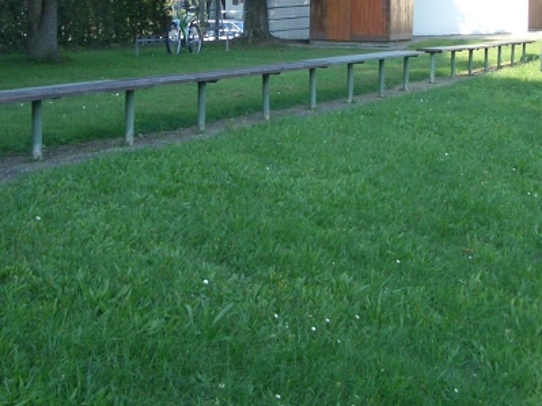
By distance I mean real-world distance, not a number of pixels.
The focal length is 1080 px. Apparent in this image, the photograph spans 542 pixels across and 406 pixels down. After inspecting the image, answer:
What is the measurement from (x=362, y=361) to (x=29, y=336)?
4.96 ft

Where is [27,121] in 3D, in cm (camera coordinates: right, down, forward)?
(-240, -80, 1054)

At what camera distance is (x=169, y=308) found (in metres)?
5.07

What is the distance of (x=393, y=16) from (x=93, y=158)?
19.4 meters

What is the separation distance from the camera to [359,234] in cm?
688

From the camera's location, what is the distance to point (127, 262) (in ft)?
18.2

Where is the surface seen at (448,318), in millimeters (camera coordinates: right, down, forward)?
(930, 604, 5776)

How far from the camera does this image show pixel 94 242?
5736 millimetres

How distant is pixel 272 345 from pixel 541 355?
1436 mm

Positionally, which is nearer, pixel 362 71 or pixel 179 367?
pixel 179 367

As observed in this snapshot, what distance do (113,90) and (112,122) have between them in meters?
1.78

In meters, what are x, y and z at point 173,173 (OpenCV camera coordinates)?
(-0.69, -0.21, 7.58)

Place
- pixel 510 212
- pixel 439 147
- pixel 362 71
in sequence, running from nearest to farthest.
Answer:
pixel 510 212 → pixel 439 147 → pixel 362 71

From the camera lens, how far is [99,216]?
6.21 metres

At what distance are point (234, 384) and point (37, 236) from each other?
1.66 meters

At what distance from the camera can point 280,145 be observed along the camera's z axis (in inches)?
357

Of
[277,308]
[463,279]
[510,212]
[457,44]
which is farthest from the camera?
[457,44]

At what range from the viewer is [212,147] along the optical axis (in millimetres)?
8782

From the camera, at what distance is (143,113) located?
1143cm

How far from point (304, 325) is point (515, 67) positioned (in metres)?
16.3

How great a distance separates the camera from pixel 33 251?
545 centimetres

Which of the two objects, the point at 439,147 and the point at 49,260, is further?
the point at 439,147

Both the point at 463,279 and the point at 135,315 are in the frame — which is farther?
the point at 463,279
